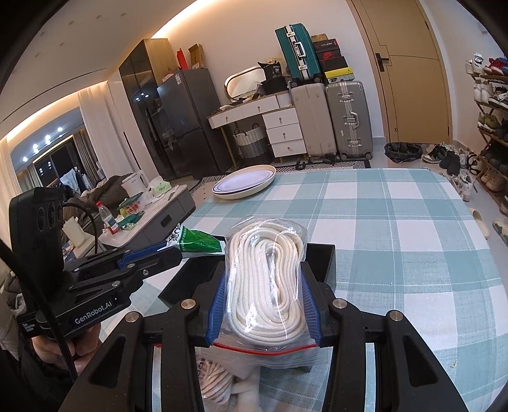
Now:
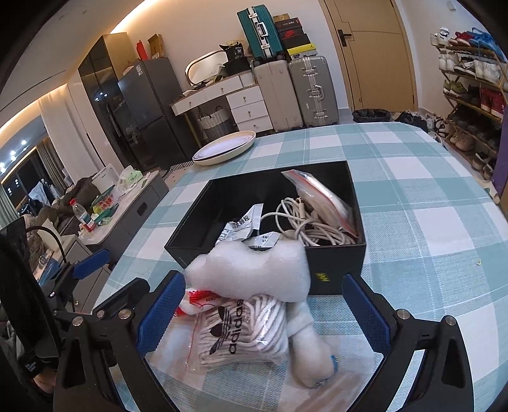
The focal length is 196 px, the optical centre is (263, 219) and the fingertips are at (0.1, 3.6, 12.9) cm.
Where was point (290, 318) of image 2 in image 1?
[236, 382]
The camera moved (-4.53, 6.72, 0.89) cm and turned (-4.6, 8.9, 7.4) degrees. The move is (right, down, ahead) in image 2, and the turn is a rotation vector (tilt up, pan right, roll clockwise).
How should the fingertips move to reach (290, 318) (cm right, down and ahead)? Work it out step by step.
In image 1: (236, 382)
Lens distortion: noticeable, but triangulation still works here
With the camera's turn undone = (236, 382) rotated by (4.6, -8.9, -7.4) degrees = (227, 364)
Disparity in x = 227 − 290 = -63 px
Pixels from centre = 227 − 263 = -36 px
Depth = (focal length × move right − pixels from centre × move ahead) ÷ disparity = (196 × (-4.53) − (-36) × 0.89) ÷ (-63) = (-887.88 − (-32.04)) ÷ (-63) = -855.84 ÷ (-63) = 13.6 cm
Right of the camera ≈ 2.1 cm
Down from the camera ≈ 7.6 cm
From the fingertips = (right, down, depth) − fingertips = (2.1, 7.6, 13.6) − (0.1, 3.6, 12.9) = (2.0, 4.0, 0.7) cm
If I closed now, would that point be between the fingertips? no
